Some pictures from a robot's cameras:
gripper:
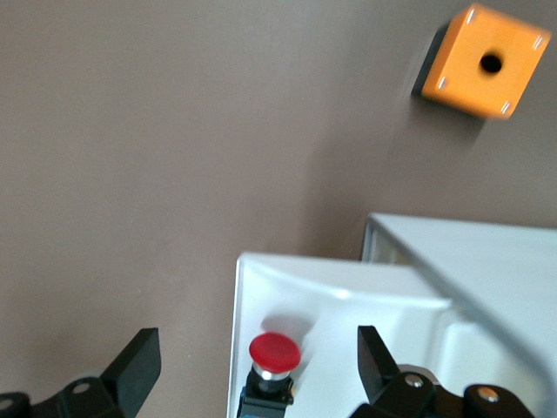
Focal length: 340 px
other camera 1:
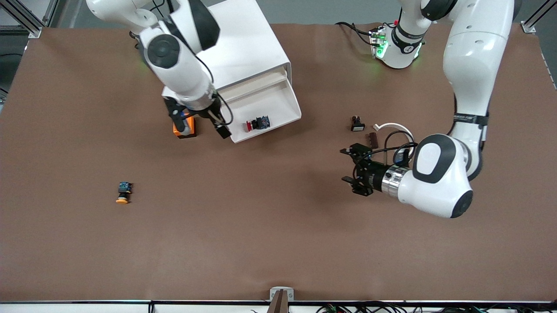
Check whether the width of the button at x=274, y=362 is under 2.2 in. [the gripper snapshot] yes
